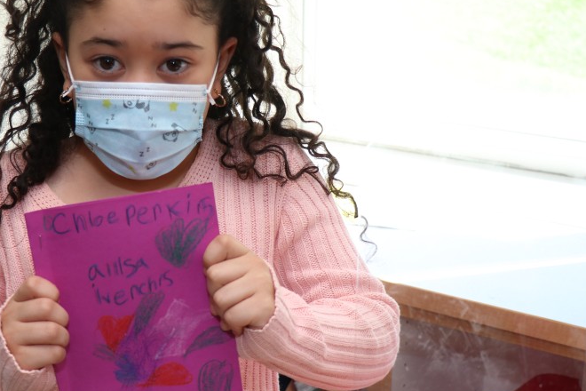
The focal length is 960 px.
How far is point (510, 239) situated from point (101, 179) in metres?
0.89

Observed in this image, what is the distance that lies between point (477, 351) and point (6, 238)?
0.68m

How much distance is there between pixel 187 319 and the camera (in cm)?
99

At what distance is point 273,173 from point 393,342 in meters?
0.23

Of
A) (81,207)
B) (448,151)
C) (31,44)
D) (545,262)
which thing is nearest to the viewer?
(81,207)

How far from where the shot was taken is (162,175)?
1.11 m

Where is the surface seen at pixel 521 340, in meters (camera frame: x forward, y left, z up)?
(1.35, -0.31, -0.20)

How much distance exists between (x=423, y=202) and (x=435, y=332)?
0.53 meters

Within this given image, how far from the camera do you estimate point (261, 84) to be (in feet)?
3.85

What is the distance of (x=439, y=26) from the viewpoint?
93.9 inches

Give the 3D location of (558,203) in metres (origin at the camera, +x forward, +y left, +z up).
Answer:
(1.70, -0.45, -0.01)

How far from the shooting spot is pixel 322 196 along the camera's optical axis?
113 cm

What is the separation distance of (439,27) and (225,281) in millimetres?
1574

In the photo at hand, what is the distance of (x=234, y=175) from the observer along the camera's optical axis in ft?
3.69

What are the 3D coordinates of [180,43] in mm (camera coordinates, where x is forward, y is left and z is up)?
(1010, 119, 160)

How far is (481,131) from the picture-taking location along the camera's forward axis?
223 centimetres

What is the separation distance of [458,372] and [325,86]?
1.31 meters

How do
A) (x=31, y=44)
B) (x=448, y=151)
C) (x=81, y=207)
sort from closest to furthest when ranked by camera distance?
(x=81, y=207) < (x=31, y=44) < (x=448, y=151)

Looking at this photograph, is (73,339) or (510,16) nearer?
(73,339)

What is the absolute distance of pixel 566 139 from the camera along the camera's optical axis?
1.87 metres

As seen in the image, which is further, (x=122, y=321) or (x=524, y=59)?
(x=524, y=59)

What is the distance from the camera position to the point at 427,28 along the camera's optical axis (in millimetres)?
2404
